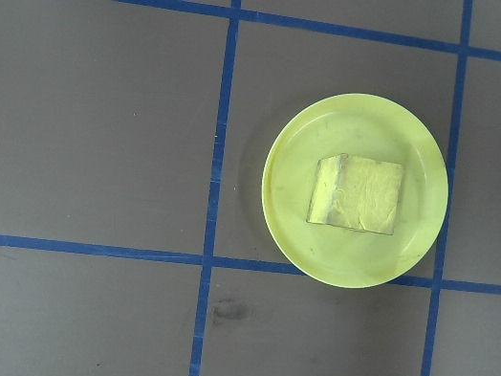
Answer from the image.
distant one of the yellow plate, the yellow block: yellow plate
width of the yellow block (mm): 74
breadth of the yellow plate (mm): 185
3D distance between the yellow plate at (x=305, y=250) and the yellow block at (x=356, y=195) (mm): 81
